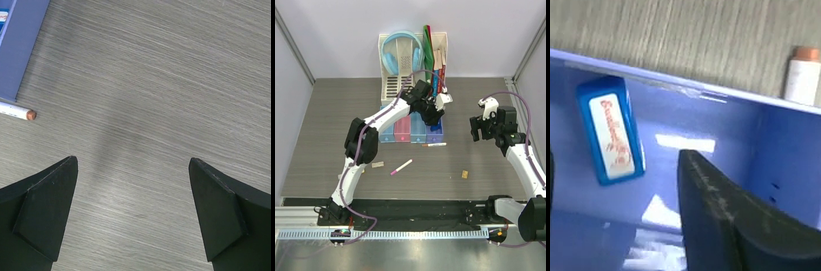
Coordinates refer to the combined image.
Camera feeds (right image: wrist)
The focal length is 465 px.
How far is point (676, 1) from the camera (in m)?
0.218
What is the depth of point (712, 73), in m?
0.221
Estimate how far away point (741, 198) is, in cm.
10.0
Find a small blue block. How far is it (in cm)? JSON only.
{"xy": [610, 131], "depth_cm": 16.5}
